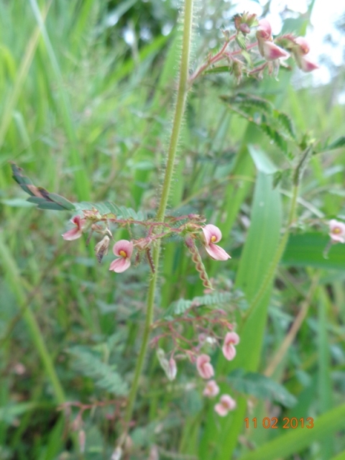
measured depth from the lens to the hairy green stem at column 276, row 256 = 299 millimeters
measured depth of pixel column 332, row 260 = 338 millimeters
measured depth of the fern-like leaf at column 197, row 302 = 261 millimeters
